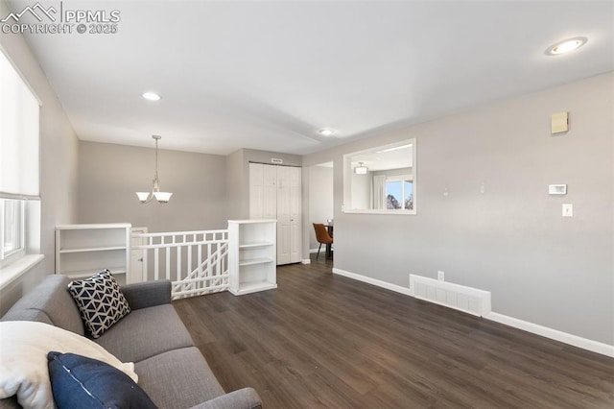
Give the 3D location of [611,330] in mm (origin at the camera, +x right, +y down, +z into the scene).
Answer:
(2606, 1079, 2312)

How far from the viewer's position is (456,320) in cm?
303

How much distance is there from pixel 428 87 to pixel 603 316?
2547 mm

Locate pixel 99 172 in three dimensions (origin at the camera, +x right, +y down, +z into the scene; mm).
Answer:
(-3836, -594, 4992)

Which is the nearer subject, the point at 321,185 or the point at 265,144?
the point at 265,144

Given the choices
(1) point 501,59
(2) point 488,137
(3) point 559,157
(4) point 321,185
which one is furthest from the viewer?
(4) point 321,185

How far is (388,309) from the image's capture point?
3344mm

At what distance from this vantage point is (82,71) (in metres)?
2.33

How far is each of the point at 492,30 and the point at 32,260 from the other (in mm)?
3501

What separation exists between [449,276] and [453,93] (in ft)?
7.10

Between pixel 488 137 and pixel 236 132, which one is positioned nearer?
pixel 488 137

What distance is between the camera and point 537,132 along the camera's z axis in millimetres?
2715

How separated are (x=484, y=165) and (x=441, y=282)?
60.3 inches

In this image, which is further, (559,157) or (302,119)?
(302,119)

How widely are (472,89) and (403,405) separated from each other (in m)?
2.81

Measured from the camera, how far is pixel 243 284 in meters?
4.22

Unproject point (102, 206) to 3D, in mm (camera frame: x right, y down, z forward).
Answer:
(-3807, 45, 5023)

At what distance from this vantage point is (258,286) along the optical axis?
4129 millimetres

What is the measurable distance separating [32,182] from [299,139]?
3.38 metres

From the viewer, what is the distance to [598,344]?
2.37m

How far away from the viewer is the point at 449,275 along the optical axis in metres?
3.42

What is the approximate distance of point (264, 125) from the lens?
3840 millimetres

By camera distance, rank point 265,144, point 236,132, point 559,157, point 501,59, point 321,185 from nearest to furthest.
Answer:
point 501,59 < point 559,157 < point 236,132 < point 265,144 < point 321,185
